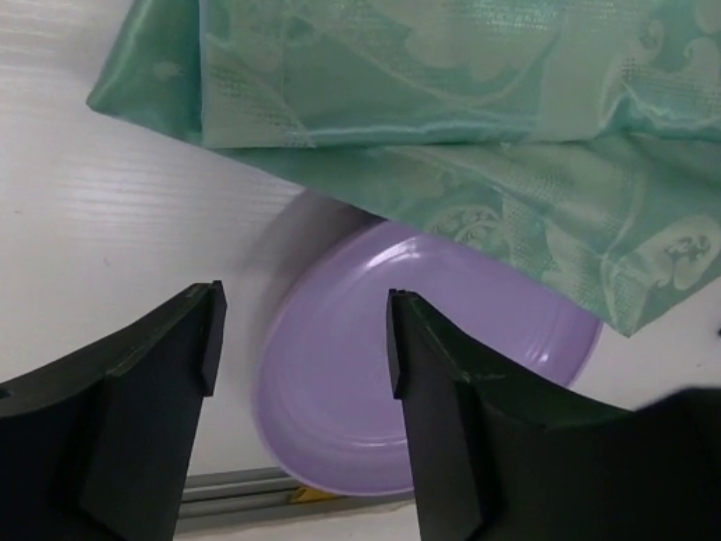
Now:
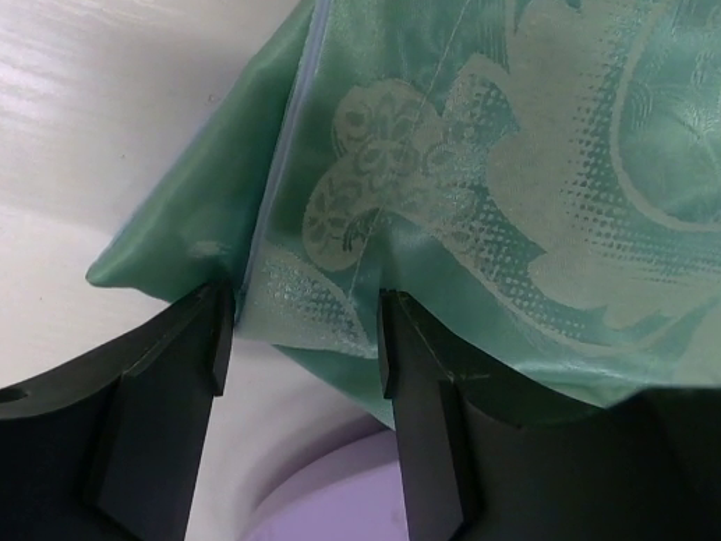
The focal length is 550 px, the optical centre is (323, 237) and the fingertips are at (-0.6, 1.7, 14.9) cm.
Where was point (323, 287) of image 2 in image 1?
[260, 88]
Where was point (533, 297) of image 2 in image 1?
[415, 67]
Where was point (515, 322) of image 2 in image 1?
[408, 90]
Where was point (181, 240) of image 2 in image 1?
[150, 64]
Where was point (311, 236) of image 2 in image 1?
[240, 42]
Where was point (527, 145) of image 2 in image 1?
out of view
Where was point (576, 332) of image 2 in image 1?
[454, 88]
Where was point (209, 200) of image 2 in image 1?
[163, 28]
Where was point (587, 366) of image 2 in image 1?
[470, 119]
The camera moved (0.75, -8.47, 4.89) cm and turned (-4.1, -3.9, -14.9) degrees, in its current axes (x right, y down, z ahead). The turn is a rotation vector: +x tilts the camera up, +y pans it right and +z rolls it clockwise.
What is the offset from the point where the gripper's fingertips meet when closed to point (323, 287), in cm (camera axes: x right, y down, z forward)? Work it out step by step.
In image 1: (260, 88)
Lens distortion: small
Corrected for the turn = (260, 88) rotated by (4.1, 3.9, 14.9) degrees = (343, 39)
Disparity in y = 39 − 287 = -248 px
Pixels from centre = 39 − 237 = -198 px
Depth = (focal length × move down − pixels from centre × move ahead) / disparity = (550 × (-8.47) − (-198) × 4.89) / (-248) = (-4658.5 − (-968.22)) / (-248) = -3690.28 / (-248) = 14.9 cm
Right of the camera = (x − centre x) × depth / focal length = (323 − 323) × 14.9 / 550 = 0.0 cm
Down from the camera = (y − centre y) × depth / focal length = (287 − 237) × 14.9 / 550 = 1.4 cm
Offset = (right, down, depth) − fingertips = (0.0, 1.4, 14.9) − (-0.6, 1.7, 14.9) = (0.6, -0.3, 0.0) cm
Between the fingers? yes
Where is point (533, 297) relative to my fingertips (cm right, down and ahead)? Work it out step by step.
In image 1: (415, 67)
Lens distortion: small
Corrected for the turn = (415, 67) rotated by (4.1, 3.9, 14.9) degrees = (504, 56)
Disparity in y = 56 − 297 = -241 px
Pixels from centre = 56 − 237 = -181 px
Depth = (focal length × move down − pixels from centre × move ahead) / disparity = (550 × (-8.47) − (-181) × 4.89) / (-241) = (-4658.5 − (-885.09)) / (-241) = -3773.41 / (-241) = 15.7 cm
Right of the camera = (x − centre x) × depth / focal length = (533 − 323) × 15.7 / 550 = 6.0 cm
Down from the camera = (y − centre y) × depth / focal length = (297 − 237) × 15.7 / 550 = 1.7 cm
Offset = (right, down, depth) − fingertips = (6.0, 1.7, 15.7) − (-0.6, 1.7, 14.9) = (6.6, 0.0, 0.8) cm
Between the fingers? no
